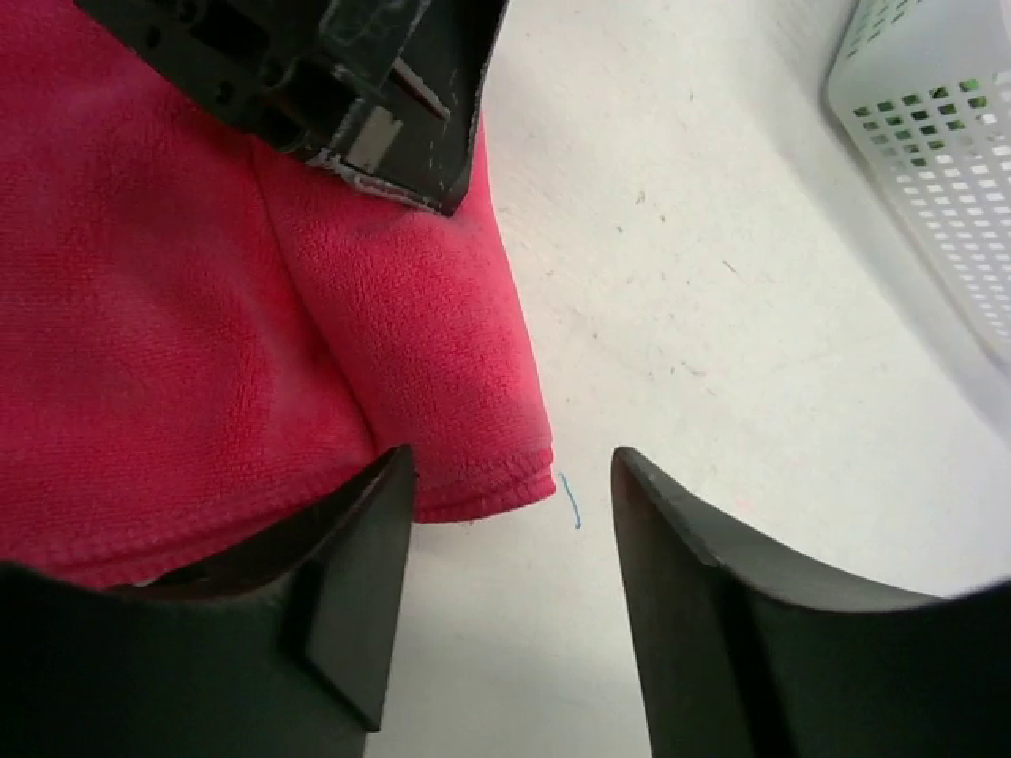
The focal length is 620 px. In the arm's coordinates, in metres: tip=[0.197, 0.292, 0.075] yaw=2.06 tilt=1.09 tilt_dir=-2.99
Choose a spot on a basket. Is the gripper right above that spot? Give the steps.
Basket: pixel (921, 71)
Going straight down, the gripper lands at: (460, 463)
Gap right in the image ≈ 0.235 m
Gap up in the image ≈ 0.188 m
Image right, in the arm's axes = (cos(yaw), sin(yaw)) = (cos(2.06), sin(2.06)) = (-0.470, 0.883)
Image up, in the arm's axes = (-sin(yaw), cos(yaw)) = (-0.883, -0.470)
Move = gap right × image right + gap up × image up = 0.235 × (-0.470, 0.883) + 0.188 × (-0.883, -0.470) = (-0.276, 0.119) m
New position = tip + move = (0.197, 0.292) + (-0.276, 0.119) = (-0.079, 0.411) m
Length of the move = √((-0.276)² + 0.119²) = 0.301 m
Lined up (within 0.02 m)? 0.301 ≥ 0.02, so no
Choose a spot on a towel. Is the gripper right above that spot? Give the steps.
Towel: pixel (229, 327)
Going straight down, the gripper lands at: (460, 463)
Gap right in the image ≈ -0.058 m
Gap up in the image ≈ 0.035 m
Image right, in the arm's axes = (cos(yaw), sin(yaw)) = (cos(2.06), sin(2.06)) = (-0.470, 0.883)
Image up, in the arm's axes = (-sin(yaw), cos(yaw)) = (-0.883, -0.470)
Move = gap right × image right + gap up × image up = -0.058 × (-0.470, 0.883) + 0.035 × (-0.883, -0.470) = (-0.004, -0.068) m
New position = tip + move = (0.197, 0.292) + (-0.004, -0.068) = (0.193, 0.224) m
Length of the move = √((-0.004)² + (-0.068)²) = 0.068 m
Lined up (within 0.02 m)? 0.068 ≥ 0.02, so no
